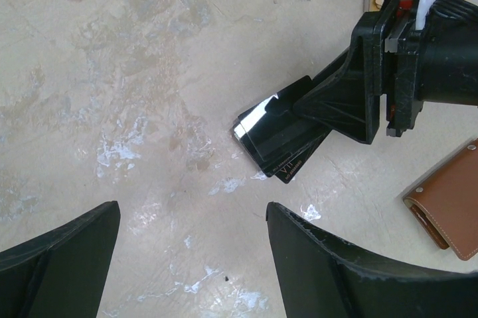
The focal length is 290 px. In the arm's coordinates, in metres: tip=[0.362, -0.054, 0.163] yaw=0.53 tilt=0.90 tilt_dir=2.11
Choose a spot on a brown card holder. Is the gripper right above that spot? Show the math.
Brown card holder: at (443, 202)
Spot straight below the gripper: (199, 192)
Error right in the picture ~ 0.248 m
Error up in the picture ~ -0.008 m
Picture right, in the arm's axes = (cos(yaw), sin(yaw)) = (cos(0.53), sin(0.53)) = (0.863, 0.506)
Picture up, in the arm's axes = (-sin(yaw), cos(yaw)) = (-0.506, 0.863)
Move = error right * picture right + error up * picture up = 0.248 * (0.863, 0.506) + (-0.008) * (-0.506, 0.863) = (0.218, 0.119) m
Goal = tip + move = (0.362, -0.054) + (0.218, 0.119) = (0.580, 0.065) m
Distance to move = sqrt(0.218**2 + 0.119**2) = 0.248 m
Lined up (within 0.02 m)? 0.248 >= 0.02, so no
